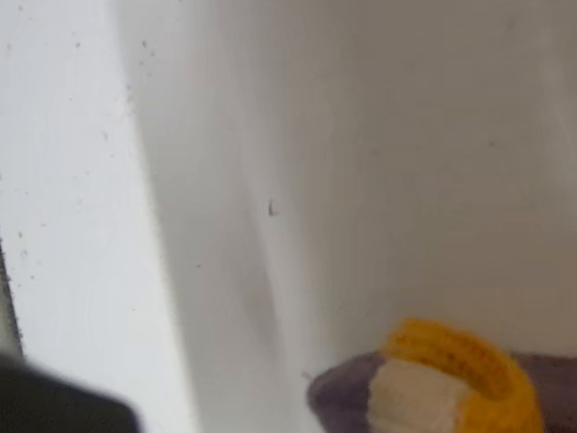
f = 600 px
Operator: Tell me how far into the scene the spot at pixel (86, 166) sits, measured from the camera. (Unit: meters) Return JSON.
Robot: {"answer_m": 0.167}
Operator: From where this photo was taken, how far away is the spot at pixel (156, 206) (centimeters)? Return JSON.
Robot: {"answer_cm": 15.0}
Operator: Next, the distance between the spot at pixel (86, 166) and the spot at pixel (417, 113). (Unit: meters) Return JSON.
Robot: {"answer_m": 0.094}
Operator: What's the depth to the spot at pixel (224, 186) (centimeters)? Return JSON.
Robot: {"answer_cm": 13.6}
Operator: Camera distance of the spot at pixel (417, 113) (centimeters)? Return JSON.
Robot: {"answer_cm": 10.5}
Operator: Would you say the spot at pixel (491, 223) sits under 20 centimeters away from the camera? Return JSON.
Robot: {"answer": true}
